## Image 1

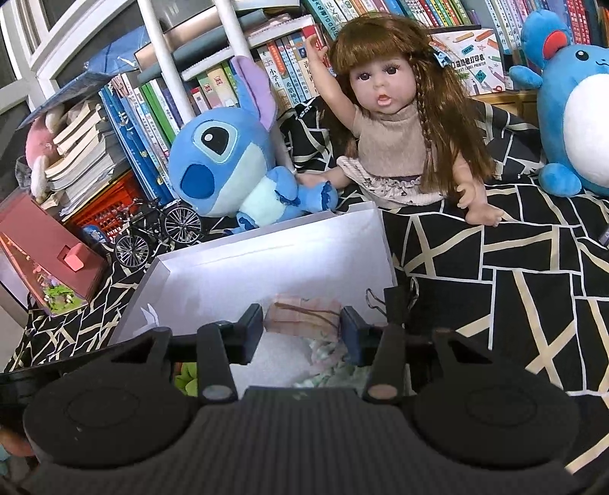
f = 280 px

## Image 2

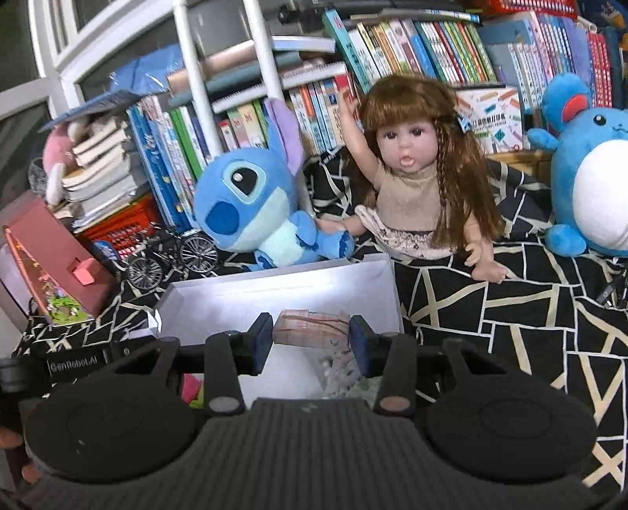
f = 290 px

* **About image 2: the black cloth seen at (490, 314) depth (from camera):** 24.4 cm
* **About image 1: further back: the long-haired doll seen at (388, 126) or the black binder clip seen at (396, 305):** the long-haired doll
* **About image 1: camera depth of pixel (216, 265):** 33.7 cm
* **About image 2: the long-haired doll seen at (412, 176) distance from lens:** 29.7 cm
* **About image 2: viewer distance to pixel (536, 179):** 32.0 cm
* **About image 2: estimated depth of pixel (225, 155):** 32.8 cm
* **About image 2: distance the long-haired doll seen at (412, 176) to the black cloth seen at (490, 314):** 16.6 cm
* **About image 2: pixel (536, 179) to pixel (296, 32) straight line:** 42.5 cm
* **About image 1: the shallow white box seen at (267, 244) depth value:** 31.8 cm
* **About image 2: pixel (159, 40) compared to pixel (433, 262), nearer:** pixel (433, 262)
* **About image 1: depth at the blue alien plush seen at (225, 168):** 28.5 cm
